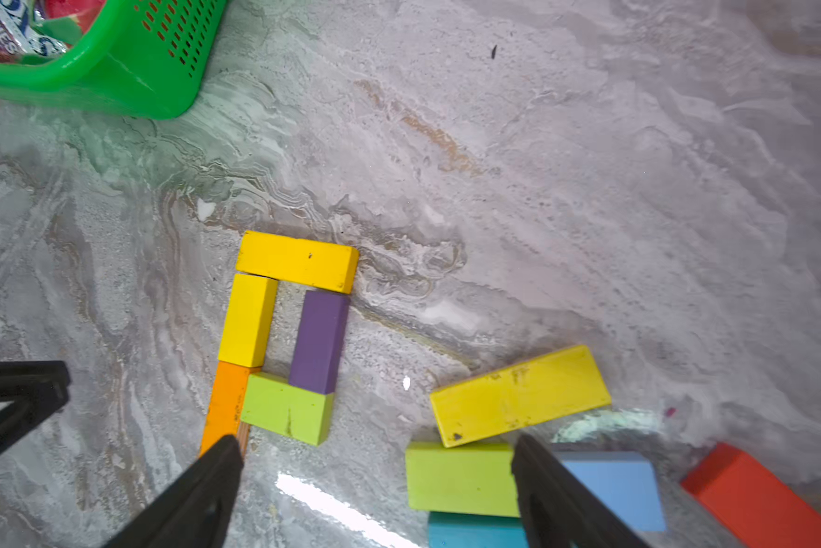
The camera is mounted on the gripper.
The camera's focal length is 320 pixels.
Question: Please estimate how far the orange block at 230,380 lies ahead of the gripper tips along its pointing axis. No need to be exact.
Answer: 8 centimetres.

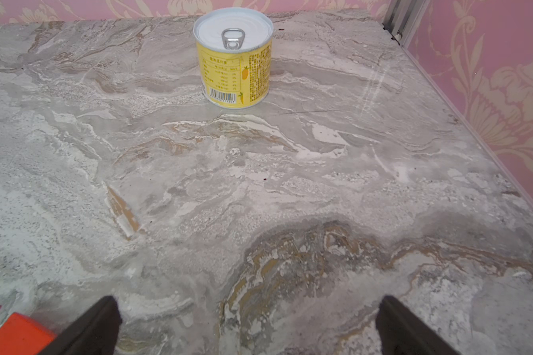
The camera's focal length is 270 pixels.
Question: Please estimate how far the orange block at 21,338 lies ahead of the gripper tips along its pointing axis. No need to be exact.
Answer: 2 centimetres.

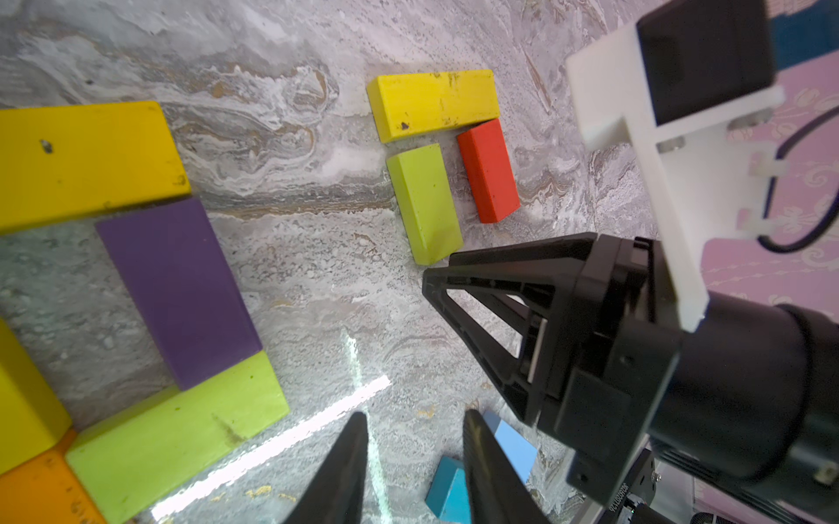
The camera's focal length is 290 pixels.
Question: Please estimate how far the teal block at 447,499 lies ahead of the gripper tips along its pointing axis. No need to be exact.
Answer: 4 centimetres.

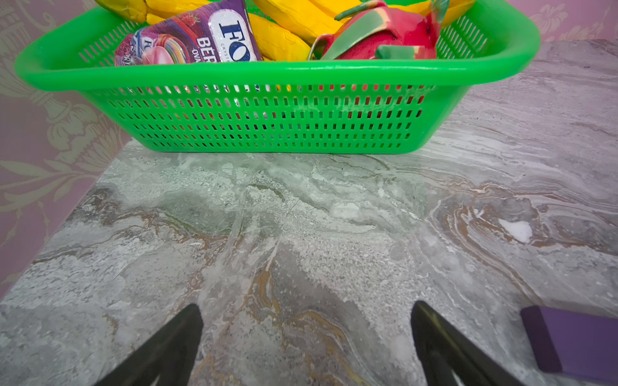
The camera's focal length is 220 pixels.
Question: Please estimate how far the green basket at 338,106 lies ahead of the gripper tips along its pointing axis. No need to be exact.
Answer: 10 centimetres.

